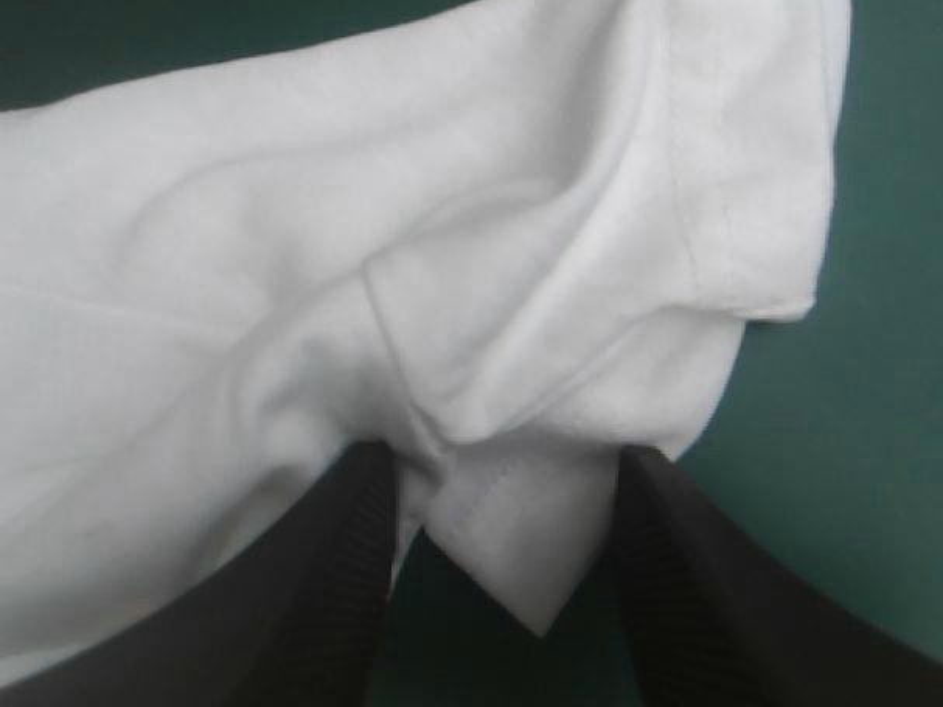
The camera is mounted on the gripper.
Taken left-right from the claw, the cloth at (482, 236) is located 0.3 centimeters to the left.
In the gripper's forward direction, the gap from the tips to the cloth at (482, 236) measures 0.7 centimeters.
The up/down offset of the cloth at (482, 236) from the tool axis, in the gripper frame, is 4.2 centimeters up.
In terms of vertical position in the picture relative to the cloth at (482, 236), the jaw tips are further down.
